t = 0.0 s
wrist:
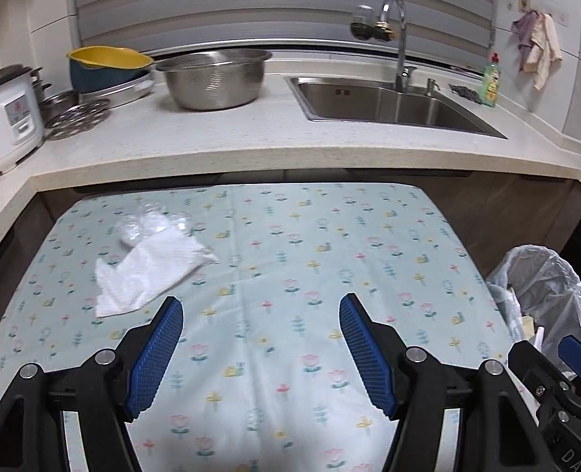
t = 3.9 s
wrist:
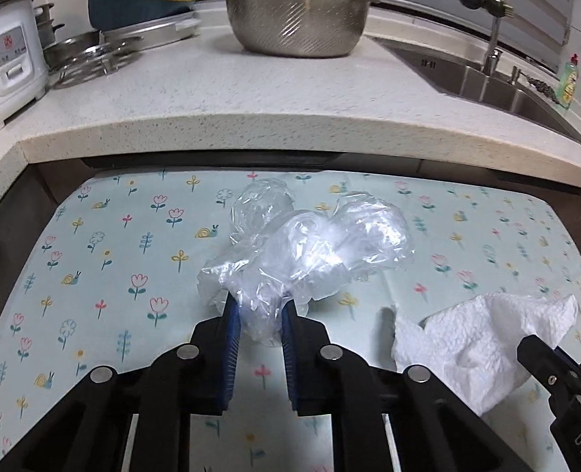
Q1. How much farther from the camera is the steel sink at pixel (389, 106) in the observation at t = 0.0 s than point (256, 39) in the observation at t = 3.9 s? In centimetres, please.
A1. 50.9

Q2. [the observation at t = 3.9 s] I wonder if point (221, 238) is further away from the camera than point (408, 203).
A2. No

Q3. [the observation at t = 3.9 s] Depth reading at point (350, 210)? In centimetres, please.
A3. 13.2

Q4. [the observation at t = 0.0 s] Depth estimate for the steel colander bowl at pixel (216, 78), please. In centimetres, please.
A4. 51.5

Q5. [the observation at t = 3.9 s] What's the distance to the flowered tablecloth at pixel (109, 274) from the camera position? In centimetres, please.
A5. 20.8

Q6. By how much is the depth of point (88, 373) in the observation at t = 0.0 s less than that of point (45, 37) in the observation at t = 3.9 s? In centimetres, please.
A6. 30.5

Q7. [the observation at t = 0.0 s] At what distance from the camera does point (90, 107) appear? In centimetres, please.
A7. 57.6

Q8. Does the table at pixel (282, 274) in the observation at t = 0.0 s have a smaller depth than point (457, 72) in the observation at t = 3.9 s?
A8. Yes

